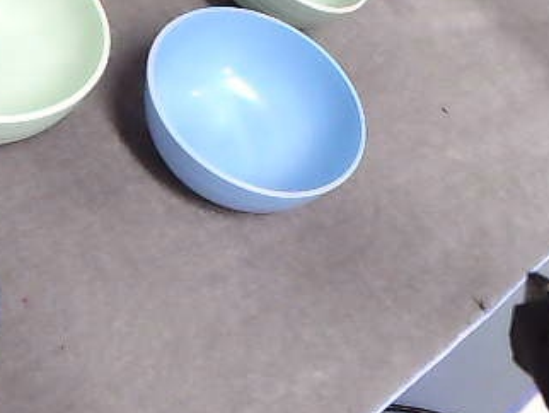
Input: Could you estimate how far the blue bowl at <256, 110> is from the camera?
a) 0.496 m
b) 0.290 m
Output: a
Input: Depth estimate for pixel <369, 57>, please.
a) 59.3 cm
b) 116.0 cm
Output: a
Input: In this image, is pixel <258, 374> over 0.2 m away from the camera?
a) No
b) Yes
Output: b
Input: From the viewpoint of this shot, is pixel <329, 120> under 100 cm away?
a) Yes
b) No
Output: a
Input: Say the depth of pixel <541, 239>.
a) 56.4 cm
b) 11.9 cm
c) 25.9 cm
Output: a
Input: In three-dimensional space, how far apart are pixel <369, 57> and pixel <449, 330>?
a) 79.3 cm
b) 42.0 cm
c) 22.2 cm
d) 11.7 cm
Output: c
